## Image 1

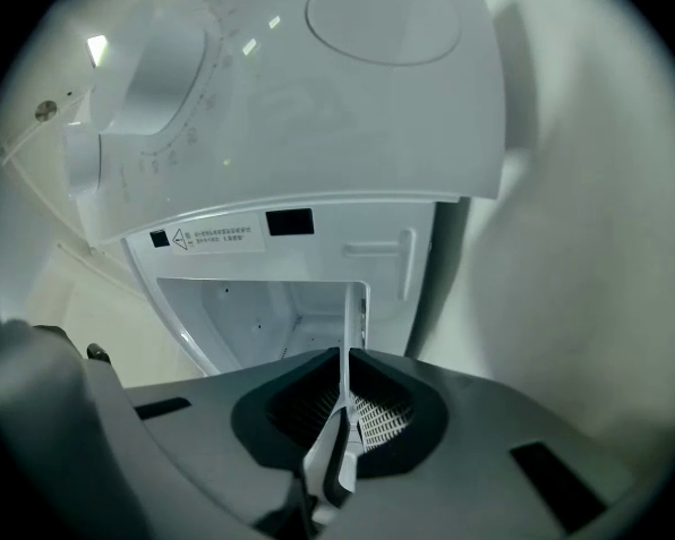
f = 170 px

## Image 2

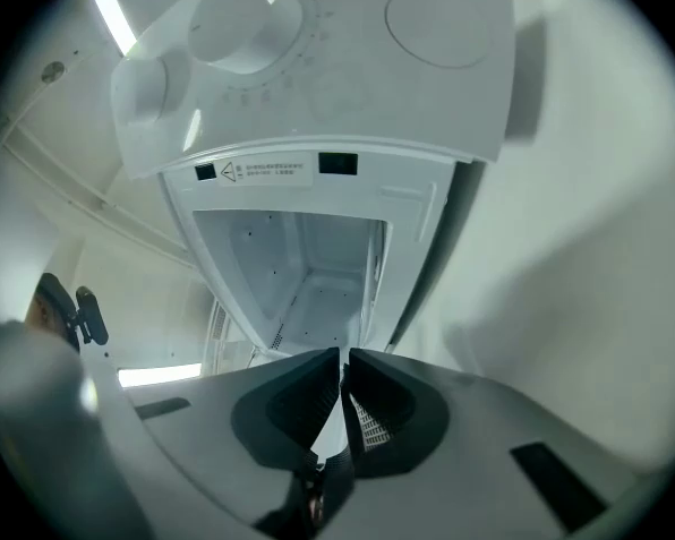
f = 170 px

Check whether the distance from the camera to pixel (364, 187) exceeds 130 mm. Nope
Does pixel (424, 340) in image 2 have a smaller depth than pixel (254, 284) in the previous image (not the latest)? Yep
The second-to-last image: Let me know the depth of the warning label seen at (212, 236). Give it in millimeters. 79 mm
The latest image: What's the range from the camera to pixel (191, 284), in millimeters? 2204 mm
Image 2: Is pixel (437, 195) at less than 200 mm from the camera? Yep
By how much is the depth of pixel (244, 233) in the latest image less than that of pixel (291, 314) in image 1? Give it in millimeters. 195 mm
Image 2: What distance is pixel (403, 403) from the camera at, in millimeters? 59 mm
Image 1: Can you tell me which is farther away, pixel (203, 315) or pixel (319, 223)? Pixel (203, 315)
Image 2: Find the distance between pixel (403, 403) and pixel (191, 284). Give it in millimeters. 3143 mm
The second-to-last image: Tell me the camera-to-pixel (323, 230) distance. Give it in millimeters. 72 mm
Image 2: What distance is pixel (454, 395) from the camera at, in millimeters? 48 mm
